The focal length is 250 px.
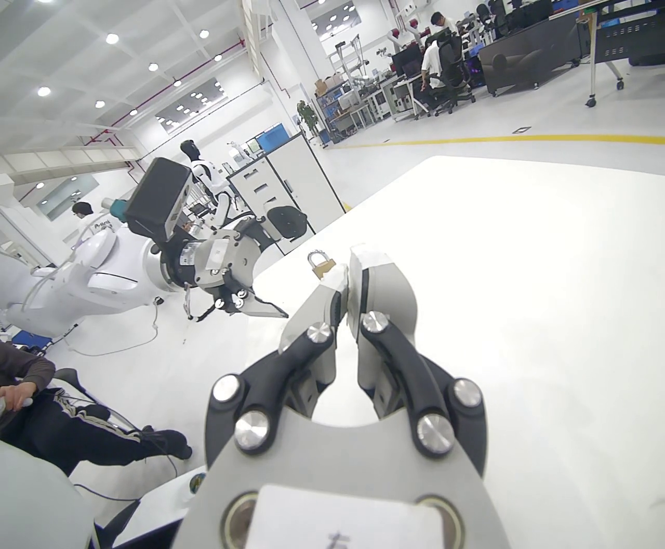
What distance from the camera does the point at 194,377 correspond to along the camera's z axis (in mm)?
1673

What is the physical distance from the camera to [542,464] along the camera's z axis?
14.8 centimetres

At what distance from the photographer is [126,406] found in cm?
174.3

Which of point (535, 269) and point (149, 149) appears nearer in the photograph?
point (535, 269)

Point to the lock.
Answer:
[319,262]

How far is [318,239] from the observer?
24.78 inches

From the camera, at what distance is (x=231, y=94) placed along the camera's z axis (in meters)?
5.553

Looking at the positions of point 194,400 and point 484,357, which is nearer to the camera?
point 484,357

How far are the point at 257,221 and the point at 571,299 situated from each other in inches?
12.74

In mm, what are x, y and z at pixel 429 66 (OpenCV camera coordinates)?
(1355, -2890, 3609)

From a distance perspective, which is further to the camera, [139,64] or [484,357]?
[139,64]

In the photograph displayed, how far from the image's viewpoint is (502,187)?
407 millimetres

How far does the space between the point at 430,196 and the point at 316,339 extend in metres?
0.492

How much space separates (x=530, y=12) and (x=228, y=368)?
490.0cm

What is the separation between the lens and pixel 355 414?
0.238 m

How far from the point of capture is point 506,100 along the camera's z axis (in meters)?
2.993

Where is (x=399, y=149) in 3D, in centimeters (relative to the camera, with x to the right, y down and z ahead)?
(86.7, -157.5, 353.0)

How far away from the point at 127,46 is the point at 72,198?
9.580 ft
